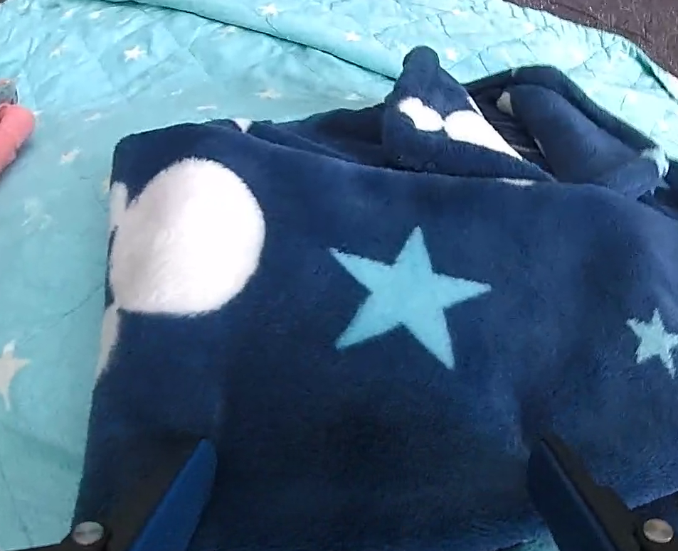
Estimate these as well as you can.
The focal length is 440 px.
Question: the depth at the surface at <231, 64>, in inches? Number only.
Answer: 17.2

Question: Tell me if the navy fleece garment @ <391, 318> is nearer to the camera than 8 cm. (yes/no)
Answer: no

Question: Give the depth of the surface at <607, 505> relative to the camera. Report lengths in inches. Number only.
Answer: 2.6

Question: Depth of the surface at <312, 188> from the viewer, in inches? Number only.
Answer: 5.6

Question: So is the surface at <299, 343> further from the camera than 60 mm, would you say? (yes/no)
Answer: yes

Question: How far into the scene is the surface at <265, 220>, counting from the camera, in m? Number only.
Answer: 0.134

